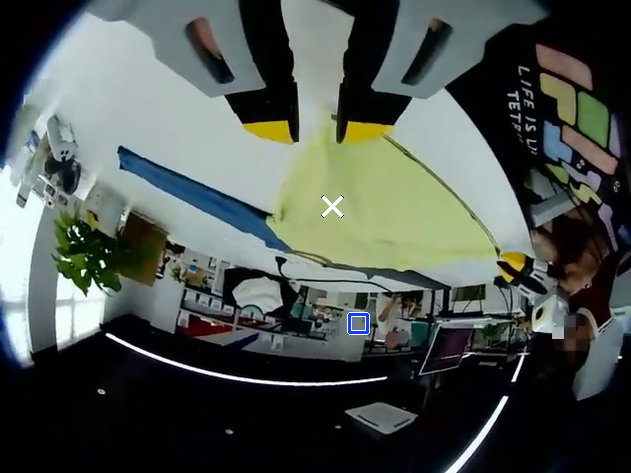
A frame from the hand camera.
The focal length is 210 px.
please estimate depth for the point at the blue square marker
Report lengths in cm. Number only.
612
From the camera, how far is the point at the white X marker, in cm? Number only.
26
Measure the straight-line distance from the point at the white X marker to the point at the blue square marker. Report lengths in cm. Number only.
660
